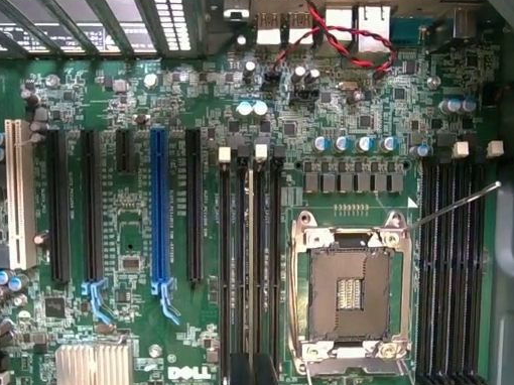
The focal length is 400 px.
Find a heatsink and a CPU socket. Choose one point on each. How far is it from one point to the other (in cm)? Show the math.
Heatsink: pixel (96, 378), depth: about 24.3 cm
CPU socket: pixel (348, 292), depth: about 24.7 cm
Offset in the image plane: about 16.5 cm
Depth offset = 24.7 - 24.3 = 0.4 cm
Total distance = sqrt(offset in the image plane^2 + depth offset^2) = sqrt(16.5^2 + 0.4^2) = 16.5 cm
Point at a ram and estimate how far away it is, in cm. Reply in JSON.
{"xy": [250, 273], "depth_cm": 24.0}
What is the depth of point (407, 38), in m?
0.231
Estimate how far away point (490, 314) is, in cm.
25.1
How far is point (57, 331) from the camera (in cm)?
24.7
